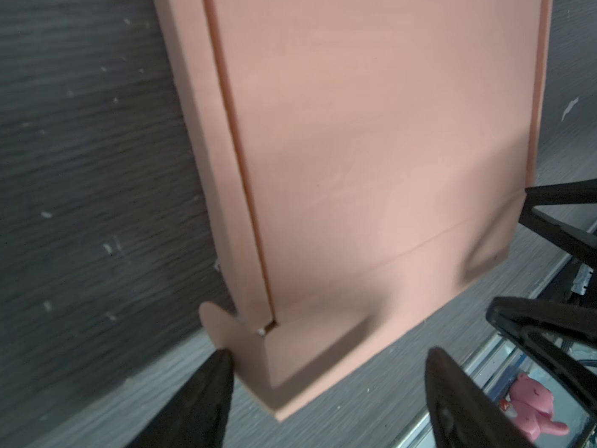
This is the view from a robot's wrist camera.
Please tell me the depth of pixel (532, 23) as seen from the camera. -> Somewhere near 10.6 cm.
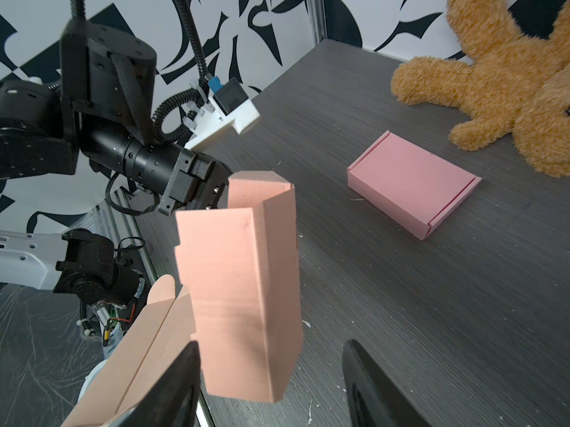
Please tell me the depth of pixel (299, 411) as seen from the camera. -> Somewhere near 30.3 cm.
